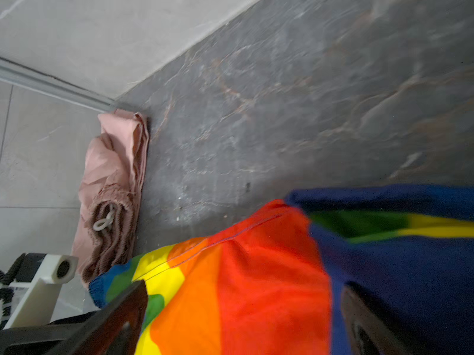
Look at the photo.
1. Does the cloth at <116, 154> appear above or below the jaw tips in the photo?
above
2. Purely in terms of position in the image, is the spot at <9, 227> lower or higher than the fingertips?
higher
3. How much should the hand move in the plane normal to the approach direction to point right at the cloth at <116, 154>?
23.7 centimetres to the left; 4.5 centimetres down
